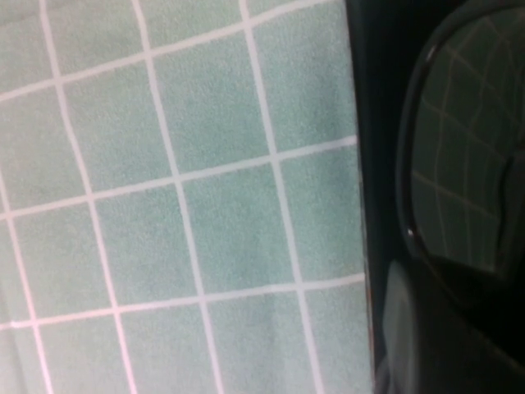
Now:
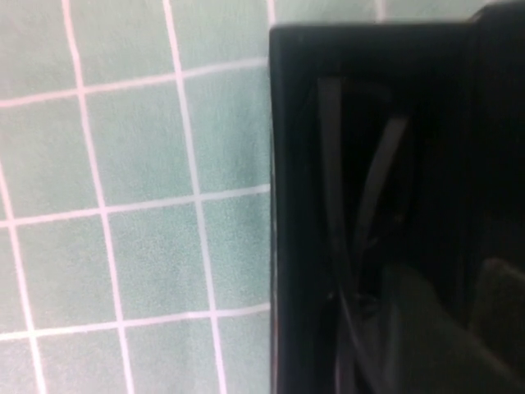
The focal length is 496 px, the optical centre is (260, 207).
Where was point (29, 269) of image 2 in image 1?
[110, 244]
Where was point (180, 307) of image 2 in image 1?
[263, 279]
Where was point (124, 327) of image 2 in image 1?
[206, 302]
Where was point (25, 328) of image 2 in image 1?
[109, 305]
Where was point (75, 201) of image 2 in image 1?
[150, 171]
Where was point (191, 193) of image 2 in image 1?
[267, 153]
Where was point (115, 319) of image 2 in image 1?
[196, 294]
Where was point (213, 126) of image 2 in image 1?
[287, 75]
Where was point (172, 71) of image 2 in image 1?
[239, 20]
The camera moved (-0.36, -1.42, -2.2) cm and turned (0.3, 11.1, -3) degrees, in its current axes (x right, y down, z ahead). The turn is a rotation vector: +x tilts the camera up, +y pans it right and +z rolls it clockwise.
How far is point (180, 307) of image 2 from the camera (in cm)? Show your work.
Same point in image 1: (263, 279)
Lens distortion: small
Without the rotation = (263, 279) rotated by (-0.3, -11.1, 3) degrees = (162, 281)
Shift in y = 281 - 307 = -26 px
Pixels from centre = 281 - 207 = 74 px
Depth = (focal length * move down - pixels from centre * move ahead) / shift = (496 * (-1.42) - 74 * (-2.2)) / (-26) = (-704.32 - (-162.8)) / (-26) = -541.52 / (-26) = 20.8 cm
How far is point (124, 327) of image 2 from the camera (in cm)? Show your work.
Same point in image 1: (206, 302)
Lens distortion: small
Without the rotation = (206, 302) rotated by (-0.3, -11.1, 3) degrees = (100, 303)
Shift in x = 100 - 124 = -24 px
Pixels from centre = 100 - 260 = -160 px
Depth = (focal length * move right - pixels from centre * move ahead) / shift = (496 * (-0.36) - (-160) * (-2.2)) / (-24) = (-178.56 - 352) / (-24) = -530.56 / (-24) = 22.1 cm
